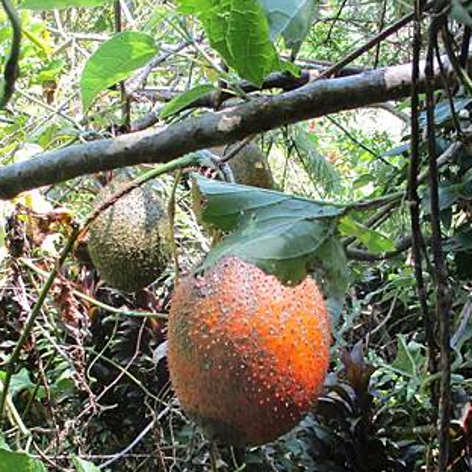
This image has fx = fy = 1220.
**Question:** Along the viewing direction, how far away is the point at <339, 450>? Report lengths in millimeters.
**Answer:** 2042 mm from the camera.

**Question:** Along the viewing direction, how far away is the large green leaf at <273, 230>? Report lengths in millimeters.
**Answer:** 911 mm from the camera.

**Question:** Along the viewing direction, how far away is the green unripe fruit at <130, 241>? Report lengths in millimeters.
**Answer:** 1431 mm from the camera.

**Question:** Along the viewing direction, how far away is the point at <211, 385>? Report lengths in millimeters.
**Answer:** 937 mm from the camera.

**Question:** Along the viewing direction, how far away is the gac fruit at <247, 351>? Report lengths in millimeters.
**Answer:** 930 mm from the camera.

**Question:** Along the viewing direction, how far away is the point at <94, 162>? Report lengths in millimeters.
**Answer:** 863 mm from the camera.

